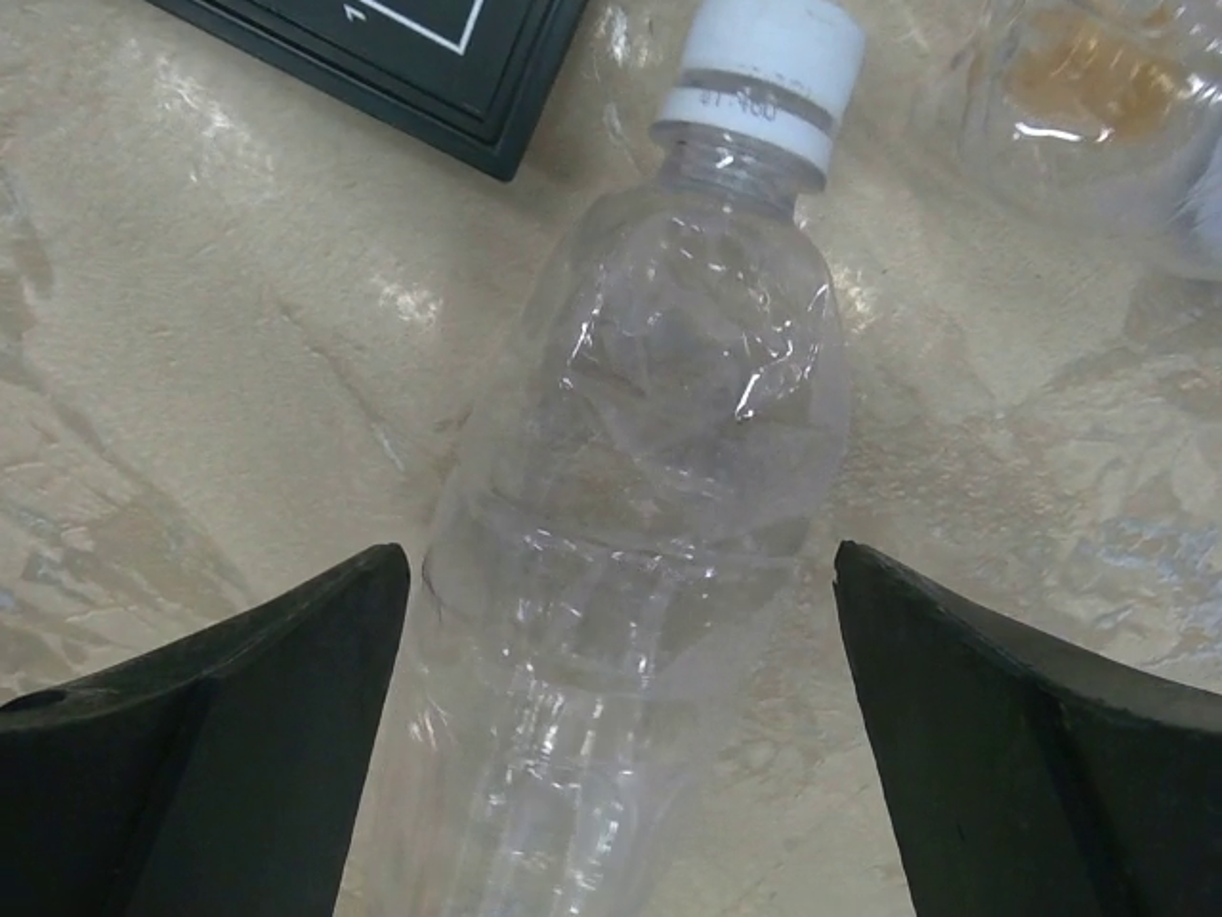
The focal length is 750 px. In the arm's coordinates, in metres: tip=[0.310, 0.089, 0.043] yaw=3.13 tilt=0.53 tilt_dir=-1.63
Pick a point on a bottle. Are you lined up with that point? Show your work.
Bottle: pixel (652, 447)
Spot straight below the gripper: (617, 518)
Error right in the picture ≈ 0.007 m
Error up in the picture ≈ 0.017 m
Picture right, in the arm's axes = (cos(yaw), sin(yaw)) = (cos(3.13), sin(3.13)) = (-1.000, 0.012)
Picture up, in the arm's axes = (-sin(yaw), cos(yaw)) = (-0.012, -1.000)
Move = error right * picture right + error up * picture up = 0.007 * (-1.000, 0.012) + 0.017 * (-0.012, -1.000) = (-0.007, -0.017) m
Goal = tip + move = (0.310, 0.089) + (-0.007, -0.017) = (0.303, 0.072) m
Length of the move = sqrt((-0.007)^2 + (-0.017)^2) = 0.018 m
Lined up (within 0.02 m)? 0.018 < 0.02, so yes
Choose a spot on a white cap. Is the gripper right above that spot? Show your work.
White cap: pixel (799, 46)
Spot straight below the gripper: (617, 518)
Error right in the picture ≈ 0.028 m
Error up in the picture ≈ 0.090 m
Picture right, in the arm's axes = (cos(yaw), sin(yaw)) = (cos(3.13), sin(3.13)) = (-1.000, 0.012)
Picture up, in the arm's axes = (-sin(yaw), cos(yaw)) = (-0.012, -1.000)
Move = error right * picture right + error up * picture up = 0.028 * (-1.000, 0.012) + 0.090 * (-0.012, -1.000) = (-0.029, -0.090) m
Goal = tip + move = (0.310, 0.089) + (-0.029, -0.090) = (0.281, -0.001) m
Length of the move = sqrt((-0.029)^2 + (-0.090)^2) = 0.095 m
Lined up (within 0.02 m)? 0.095 >= 0.02, so no
